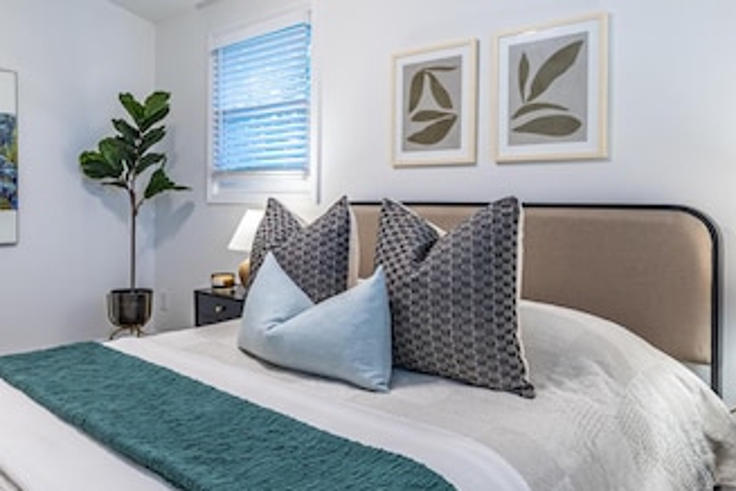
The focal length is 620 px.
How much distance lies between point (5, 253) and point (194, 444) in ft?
9.79

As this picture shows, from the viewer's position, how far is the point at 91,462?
116 centimetres

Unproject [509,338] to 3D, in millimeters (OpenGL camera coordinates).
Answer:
(357, -246, -1741)

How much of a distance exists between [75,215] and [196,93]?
1.15 m

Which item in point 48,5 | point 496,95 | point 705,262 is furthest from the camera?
point 48,5

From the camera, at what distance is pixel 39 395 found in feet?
4.85

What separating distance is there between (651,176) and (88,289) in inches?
132

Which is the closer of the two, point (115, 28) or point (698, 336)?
point (698, 336)

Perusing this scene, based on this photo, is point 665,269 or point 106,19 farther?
point 106,19

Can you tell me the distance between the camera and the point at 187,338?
219 centimetres

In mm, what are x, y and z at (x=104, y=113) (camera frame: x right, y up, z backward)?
(-1829, 911, -3995)

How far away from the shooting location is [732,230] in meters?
2.22

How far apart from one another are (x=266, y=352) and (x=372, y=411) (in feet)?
1.60

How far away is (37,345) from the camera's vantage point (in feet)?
12.2

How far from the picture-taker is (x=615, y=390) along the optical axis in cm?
179

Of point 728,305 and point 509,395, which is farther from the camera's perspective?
point 728,305

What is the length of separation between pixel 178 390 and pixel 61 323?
2.75 metres

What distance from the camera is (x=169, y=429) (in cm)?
131

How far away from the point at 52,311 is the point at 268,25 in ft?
7.48

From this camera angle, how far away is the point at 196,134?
157 inches

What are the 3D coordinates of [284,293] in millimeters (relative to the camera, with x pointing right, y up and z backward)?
(-288, -157, -2021)

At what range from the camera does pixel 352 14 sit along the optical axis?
10.2ft

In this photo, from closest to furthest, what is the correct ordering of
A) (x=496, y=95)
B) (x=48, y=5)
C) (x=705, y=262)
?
(x=705, y=262) < (x=496, y=95) < (x=48, y=5)
